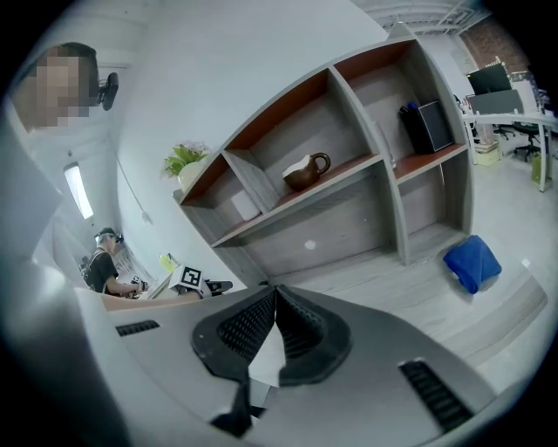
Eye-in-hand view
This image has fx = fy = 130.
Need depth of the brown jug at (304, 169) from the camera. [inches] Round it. 12
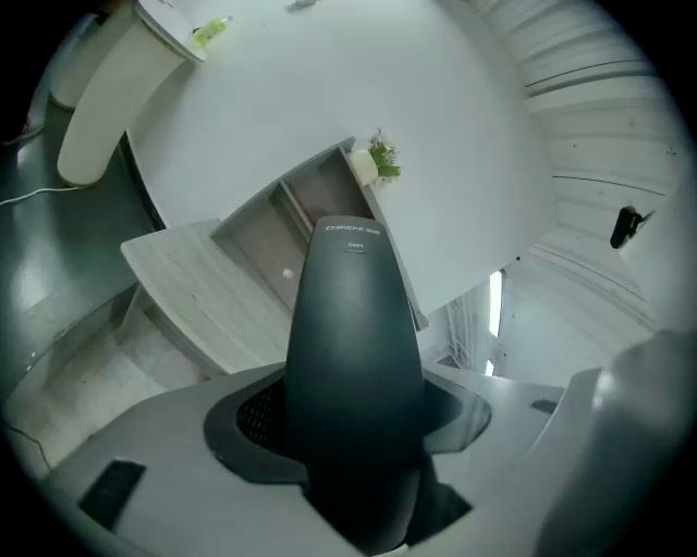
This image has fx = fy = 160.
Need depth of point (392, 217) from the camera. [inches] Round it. 27
